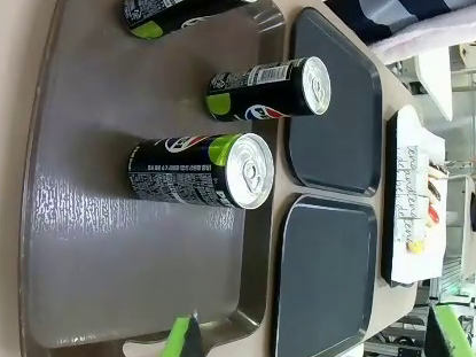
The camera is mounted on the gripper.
Give me the width of the soda can seen at (289, 88), please. [millimeters] ~51 mm
What's the end-to-end length of the soda can seen at (289, 88)? [millimeters] ~119 mm
Range to the soda can seen at (289, 88)? [millimeters] ~343 mm
What depth does the camera see the brown tray at? [millimeters] ~322 mm
